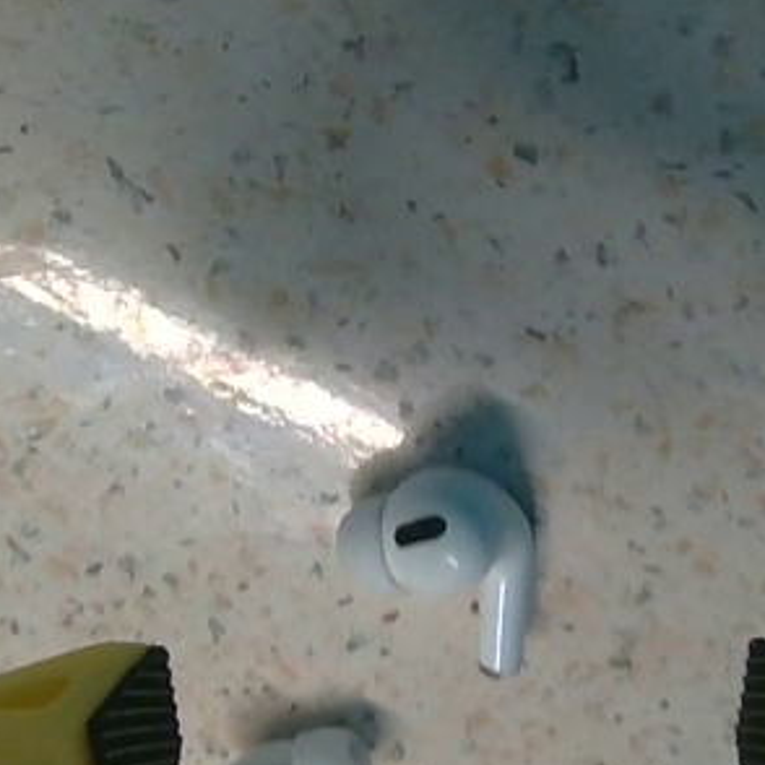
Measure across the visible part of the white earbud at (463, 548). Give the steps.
Actual span ≈ 1.5 cm
Endpoints: (431, 592), (505, 492)
Span in pixels = sqrt((505 - 431)^2 + (592 - 492)^2) = 124 px
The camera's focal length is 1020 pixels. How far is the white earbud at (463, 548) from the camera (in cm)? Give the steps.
Distance from the camera = focal length * actual span / span in pixels = 1020 * 1.5 / 124 = 12.3 cm
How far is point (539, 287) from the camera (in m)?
0.12
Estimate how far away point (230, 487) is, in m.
0.13
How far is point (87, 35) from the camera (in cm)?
11.0
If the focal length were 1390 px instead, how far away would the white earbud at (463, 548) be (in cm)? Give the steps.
Distance from the camera = focal length * actual span / span in pixels = 1390 * 1.5 / 124 = 16.8 cm
